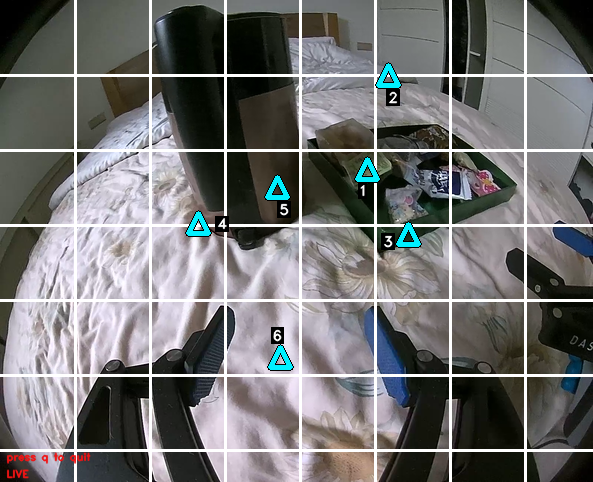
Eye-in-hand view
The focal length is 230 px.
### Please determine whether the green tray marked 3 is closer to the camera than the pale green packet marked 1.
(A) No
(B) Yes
(B) Yes

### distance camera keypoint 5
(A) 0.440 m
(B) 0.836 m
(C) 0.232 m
(C) 0.232 m

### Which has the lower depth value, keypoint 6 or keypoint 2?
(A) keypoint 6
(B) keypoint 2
(A) keypoint 6

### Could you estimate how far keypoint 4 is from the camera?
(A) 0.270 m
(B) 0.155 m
(A) 0.270 m

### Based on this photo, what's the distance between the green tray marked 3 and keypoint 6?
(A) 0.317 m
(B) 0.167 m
(B) 0.167 m

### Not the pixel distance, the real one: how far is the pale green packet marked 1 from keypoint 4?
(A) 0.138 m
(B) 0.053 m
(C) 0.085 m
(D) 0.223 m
(D) 0.223 m

